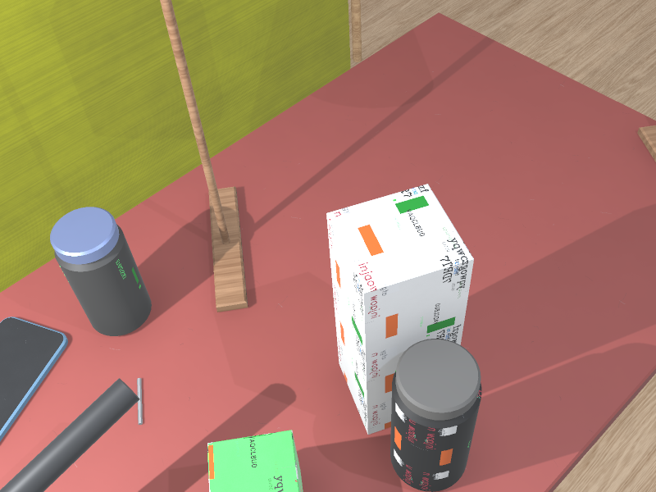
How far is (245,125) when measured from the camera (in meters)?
1.167

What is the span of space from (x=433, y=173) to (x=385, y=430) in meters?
0.315

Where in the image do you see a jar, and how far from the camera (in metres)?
(434, 413), 0.490 metres

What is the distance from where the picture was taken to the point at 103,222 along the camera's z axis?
0.629m

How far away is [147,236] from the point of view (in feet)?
2.578

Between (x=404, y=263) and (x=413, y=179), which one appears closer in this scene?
(x=404, y=263)

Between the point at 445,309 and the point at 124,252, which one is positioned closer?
the point at 445,309

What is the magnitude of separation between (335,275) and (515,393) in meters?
0.213

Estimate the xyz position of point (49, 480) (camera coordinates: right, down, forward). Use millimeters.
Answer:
(-193, 162, 510)

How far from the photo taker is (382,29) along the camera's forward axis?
2.368m

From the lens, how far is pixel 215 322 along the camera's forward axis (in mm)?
710

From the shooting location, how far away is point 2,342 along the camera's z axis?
0.699 meters

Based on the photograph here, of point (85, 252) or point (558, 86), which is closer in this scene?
point (85, 252)

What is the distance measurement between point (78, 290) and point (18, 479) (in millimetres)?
188

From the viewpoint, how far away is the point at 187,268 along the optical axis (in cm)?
75.5

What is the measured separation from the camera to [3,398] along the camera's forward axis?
0.660 meters

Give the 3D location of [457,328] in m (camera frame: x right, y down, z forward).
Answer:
(0.095, 0.061, 0.542)

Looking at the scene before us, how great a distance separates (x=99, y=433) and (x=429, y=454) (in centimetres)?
23.7
